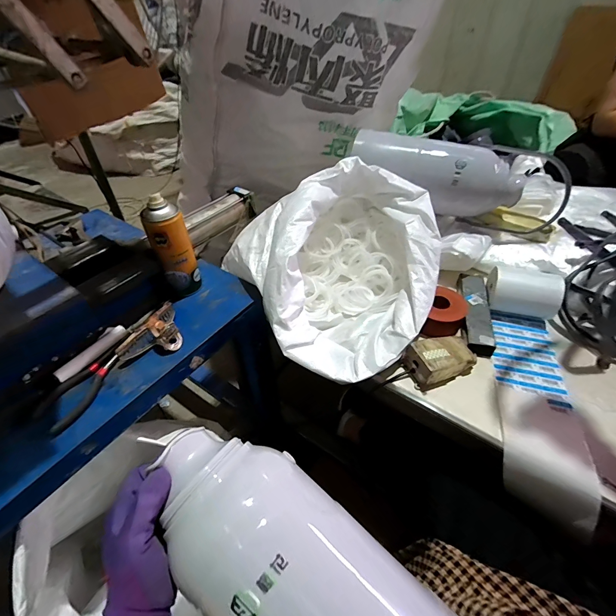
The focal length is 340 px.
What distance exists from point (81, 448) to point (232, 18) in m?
0.83

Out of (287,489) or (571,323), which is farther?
(571,323)

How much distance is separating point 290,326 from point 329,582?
1.130 ft

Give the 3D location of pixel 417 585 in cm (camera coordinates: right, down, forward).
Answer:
(10.3, 26.4, 31.9)

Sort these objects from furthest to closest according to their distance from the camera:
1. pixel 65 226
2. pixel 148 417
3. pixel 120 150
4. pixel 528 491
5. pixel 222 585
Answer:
pixel 120 150 > pixel 148 417 > pixel 65 226 > pixel 528 491 > pixel 222 585

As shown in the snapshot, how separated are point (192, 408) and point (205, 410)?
49 millimetres

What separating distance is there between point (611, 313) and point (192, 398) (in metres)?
1.20

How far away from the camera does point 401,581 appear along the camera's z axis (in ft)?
1.03

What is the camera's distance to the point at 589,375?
56.8 centimetres

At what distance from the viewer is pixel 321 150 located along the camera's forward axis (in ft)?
2.86

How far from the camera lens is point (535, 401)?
21.05 inches

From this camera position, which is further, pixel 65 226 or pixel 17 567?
pixel 65 226

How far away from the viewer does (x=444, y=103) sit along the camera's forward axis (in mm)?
1937

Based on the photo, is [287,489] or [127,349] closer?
[287,489]

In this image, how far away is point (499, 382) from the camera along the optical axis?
56.5 centimetres

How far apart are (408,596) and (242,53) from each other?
93.2 centimetres

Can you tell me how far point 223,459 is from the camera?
34.0 centimetres

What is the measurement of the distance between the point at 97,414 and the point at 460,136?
2.23m

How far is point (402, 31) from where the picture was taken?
28.82 inches

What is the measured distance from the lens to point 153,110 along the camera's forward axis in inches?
88.28

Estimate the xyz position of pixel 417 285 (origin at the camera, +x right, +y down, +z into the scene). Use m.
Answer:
(0.189, -0.038, 0.592)

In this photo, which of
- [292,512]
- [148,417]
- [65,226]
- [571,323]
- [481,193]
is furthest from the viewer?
[148,417]

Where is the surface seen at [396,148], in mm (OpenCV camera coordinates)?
(192, -345, 743)
